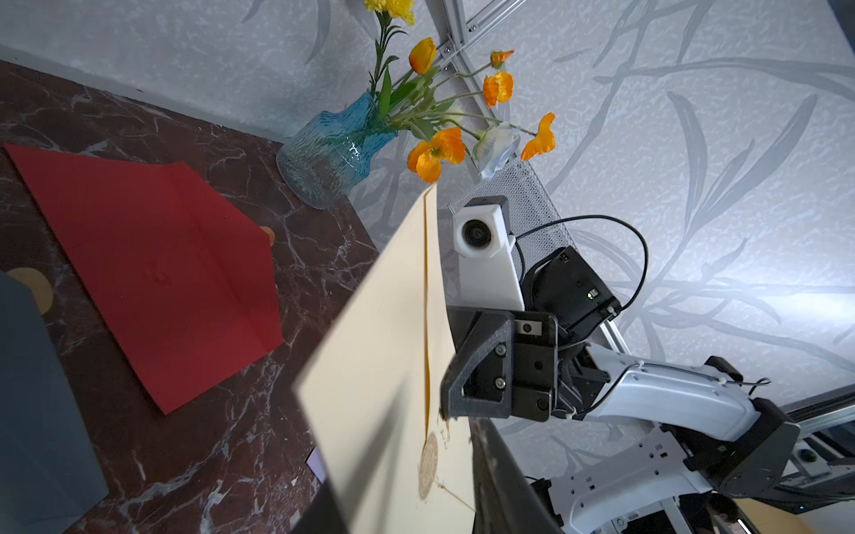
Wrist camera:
Side offset from my fingertips to the cream paper envelope @ x=396, y=455? Answer in a sentence. -> Relative to the jaws, the side-to-side position of the cream paper envelope @ x=396, y=455 is 0.8 centimeters to the left.
The gripper tips — how far from the red envelope @ x=167, y=254? Answer in a sentence. -> The Euclidean distance from the gripper fingertips to the red envelope @ x=167, y=254 is 31.5 centimeters.
